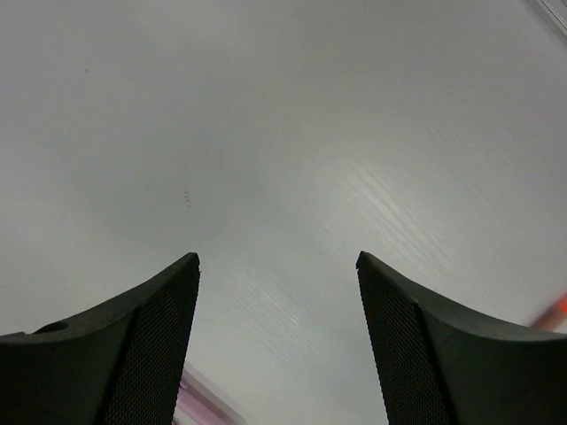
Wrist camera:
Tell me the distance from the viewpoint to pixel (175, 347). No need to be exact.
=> ~5 in
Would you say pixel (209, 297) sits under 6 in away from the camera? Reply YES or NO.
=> NO
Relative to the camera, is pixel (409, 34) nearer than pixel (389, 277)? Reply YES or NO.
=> NO
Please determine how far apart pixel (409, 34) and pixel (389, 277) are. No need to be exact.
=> ~9 in
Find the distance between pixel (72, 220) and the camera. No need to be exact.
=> ~12 in
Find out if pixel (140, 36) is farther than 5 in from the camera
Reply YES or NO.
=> YES
